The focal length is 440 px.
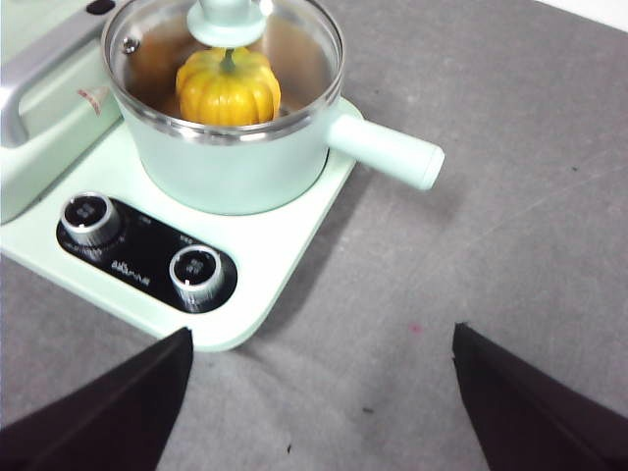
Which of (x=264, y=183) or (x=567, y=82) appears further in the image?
(x=567, y=82)

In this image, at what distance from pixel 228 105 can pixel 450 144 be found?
0.25m

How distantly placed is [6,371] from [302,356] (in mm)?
211

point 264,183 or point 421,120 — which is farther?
point 421,120

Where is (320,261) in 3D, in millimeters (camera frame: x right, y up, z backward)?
(-1, -24, -385)

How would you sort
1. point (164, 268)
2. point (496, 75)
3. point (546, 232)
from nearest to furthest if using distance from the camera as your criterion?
point (164, 268)
point (546, 232)
point (496, 75)

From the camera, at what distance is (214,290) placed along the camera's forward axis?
0.961 feet

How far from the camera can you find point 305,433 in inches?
12.44

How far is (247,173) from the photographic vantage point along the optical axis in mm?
292

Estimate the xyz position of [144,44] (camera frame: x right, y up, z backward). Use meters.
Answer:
(-0.124, 0.133, -0.313)

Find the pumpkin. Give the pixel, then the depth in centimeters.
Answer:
[227,87], 33.0 centimeters

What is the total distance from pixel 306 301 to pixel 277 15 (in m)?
0.22

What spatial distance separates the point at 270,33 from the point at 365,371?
27.1 cm

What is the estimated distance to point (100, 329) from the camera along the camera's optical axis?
336 millimetres

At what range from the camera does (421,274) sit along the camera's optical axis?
1.278 ft

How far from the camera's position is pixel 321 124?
0.955ft

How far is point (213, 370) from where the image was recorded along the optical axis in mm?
331

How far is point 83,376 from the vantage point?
31.8 cm
